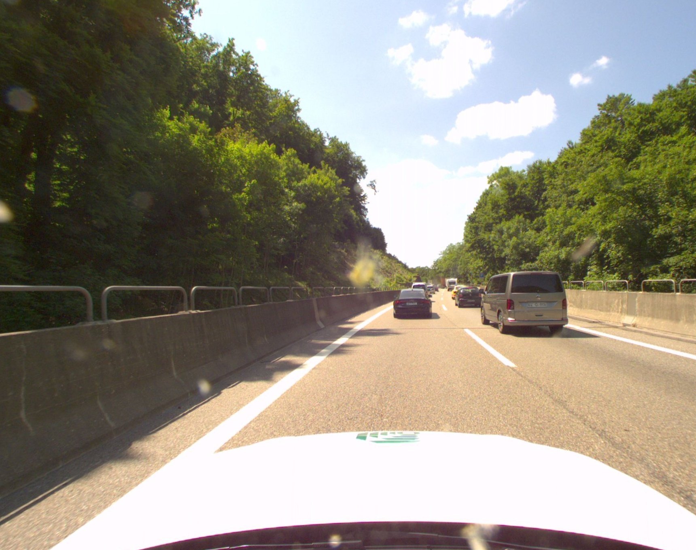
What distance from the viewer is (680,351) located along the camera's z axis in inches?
312

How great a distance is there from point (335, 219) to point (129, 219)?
4717 centimetres

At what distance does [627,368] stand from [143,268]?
2726 centimetres

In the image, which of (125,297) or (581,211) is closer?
(125,297)

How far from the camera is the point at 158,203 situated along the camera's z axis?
29.9 m

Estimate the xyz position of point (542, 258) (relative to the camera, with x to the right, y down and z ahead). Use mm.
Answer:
(16689, -1336, 32063)

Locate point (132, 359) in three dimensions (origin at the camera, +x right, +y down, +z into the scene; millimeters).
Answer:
(-2522, 1001, 4894)

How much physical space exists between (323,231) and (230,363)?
61748 mm

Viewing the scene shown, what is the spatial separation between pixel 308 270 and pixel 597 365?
175 ft

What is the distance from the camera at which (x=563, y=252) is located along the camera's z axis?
101 feet

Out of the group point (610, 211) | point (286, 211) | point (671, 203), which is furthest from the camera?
point (286, 211)

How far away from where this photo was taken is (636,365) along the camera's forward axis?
21.7ft

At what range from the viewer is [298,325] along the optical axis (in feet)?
40.0

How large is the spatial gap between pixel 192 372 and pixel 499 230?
167 ft

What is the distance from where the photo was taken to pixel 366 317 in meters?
19.4

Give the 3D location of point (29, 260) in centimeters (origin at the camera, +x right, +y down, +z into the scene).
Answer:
(-1400, -62, 1884)

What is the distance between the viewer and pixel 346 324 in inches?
631

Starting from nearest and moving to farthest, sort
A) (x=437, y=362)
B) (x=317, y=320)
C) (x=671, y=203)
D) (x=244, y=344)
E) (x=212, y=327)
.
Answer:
1. (x=212, y=327)
2. (x=437, y=362)
3. (x=244, y=344)
4. (x=317, y=320)
5. (x=671, y=203)

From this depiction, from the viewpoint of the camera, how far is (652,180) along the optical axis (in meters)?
21.3

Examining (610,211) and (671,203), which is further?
(610,211)

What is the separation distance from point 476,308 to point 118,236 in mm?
20917

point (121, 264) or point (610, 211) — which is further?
point (610, 211)

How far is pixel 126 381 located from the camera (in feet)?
15.6
